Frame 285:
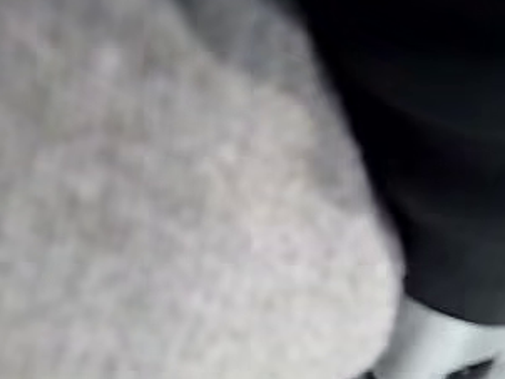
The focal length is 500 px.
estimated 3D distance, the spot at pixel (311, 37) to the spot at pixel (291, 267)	1 in
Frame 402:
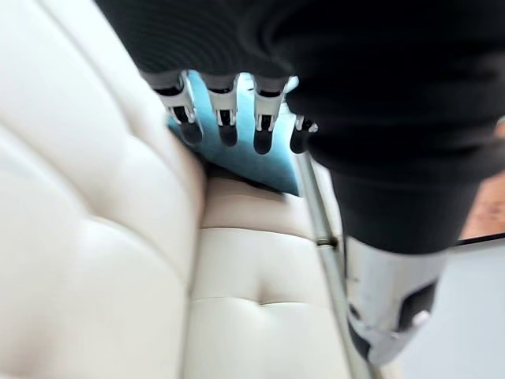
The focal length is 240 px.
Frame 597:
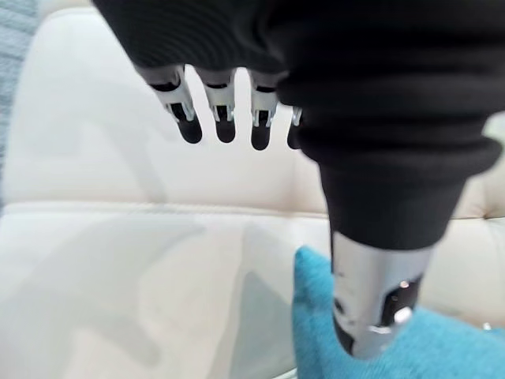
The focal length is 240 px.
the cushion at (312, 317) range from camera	7 in
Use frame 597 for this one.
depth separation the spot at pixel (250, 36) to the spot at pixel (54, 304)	4 in
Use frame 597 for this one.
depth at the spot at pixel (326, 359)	6 in
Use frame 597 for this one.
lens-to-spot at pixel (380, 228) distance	2 in
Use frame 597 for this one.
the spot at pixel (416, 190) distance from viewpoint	2 in
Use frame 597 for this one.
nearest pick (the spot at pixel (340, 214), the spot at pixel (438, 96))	the spot at pixel (438, 96)
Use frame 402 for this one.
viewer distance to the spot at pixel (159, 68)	3 in
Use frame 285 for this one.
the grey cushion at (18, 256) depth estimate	2 in
